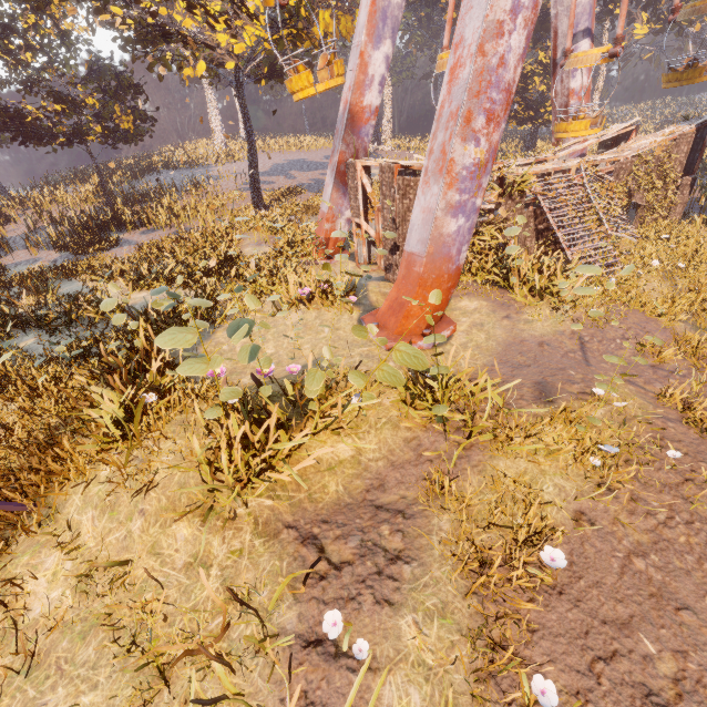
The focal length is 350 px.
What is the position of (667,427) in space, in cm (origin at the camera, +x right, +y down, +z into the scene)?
(544, 128, 614)

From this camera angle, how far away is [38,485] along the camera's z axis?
20.1 ft

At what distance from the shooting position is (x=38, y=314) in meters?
13.2

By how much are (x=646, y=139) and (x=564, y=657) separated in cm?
1776

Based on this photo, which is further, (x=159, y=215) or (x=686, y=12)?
(x=159, y=215)

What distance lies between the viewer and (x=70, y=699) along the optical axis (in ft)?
12.9

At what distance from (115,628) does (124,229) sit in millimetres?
24377

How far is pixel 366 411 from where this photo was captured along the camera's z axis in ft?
23.3

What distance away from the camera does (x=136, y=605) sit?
4.57 metres

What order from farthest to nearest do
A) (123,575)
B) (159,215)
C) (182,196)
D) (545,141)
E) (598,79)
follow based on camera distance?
(545,141) → (598,79) → (182,196) → (159,215) → (123,575)

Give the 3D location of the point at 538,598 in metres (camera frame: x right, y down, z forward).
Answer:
(2.14, 2.84, 4.11)

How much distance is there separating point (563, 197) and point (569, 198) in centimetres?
65

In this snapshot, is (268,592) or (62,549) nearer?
(268,592)

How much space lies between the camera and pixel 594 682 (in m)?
3.53

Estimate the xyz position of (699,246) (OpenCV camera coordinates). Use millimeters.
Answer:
(12244, -3781, 12540)

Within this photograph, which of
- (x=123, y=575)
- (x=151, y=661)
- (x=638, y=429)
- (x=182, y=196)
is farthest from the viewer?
(x=182, y=196)

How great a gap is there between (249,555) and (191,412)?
258 centimetres

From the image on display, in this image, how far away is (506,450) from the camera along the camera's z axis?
229 inches

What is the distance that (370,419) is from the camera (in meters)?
6.99

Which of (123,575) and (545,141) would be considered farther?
(545,141)

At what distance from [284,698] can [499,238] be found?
13.2 meters

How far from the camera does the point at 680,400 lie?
22.8 ft

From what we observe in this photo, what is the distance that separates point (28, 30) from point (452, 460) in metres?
30.1
